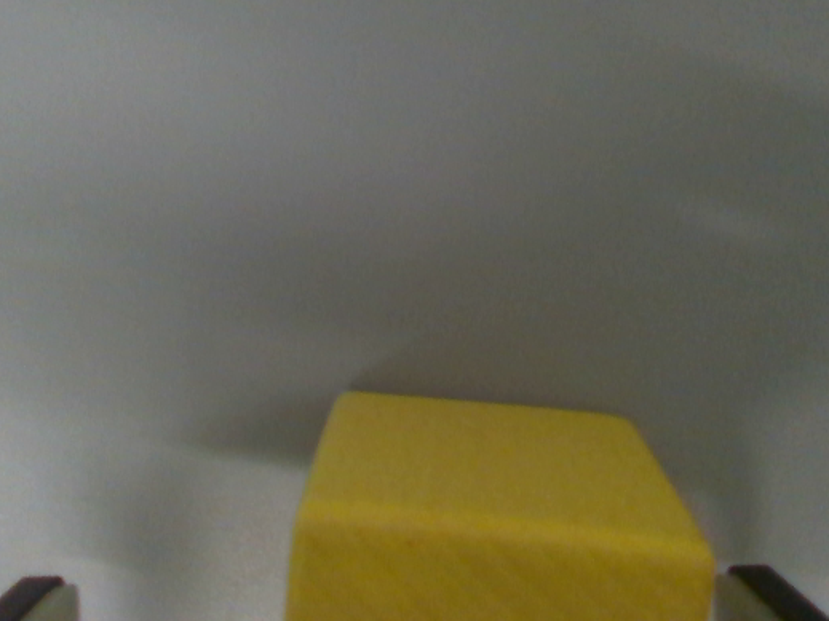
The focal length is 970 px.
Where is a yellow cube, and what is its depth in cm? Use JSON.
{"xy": [449, 510], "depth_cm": 10.1}
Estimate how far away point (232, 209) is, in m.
0.14
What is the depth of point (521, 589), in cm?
9.8
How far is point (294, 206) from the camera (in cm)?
13.6
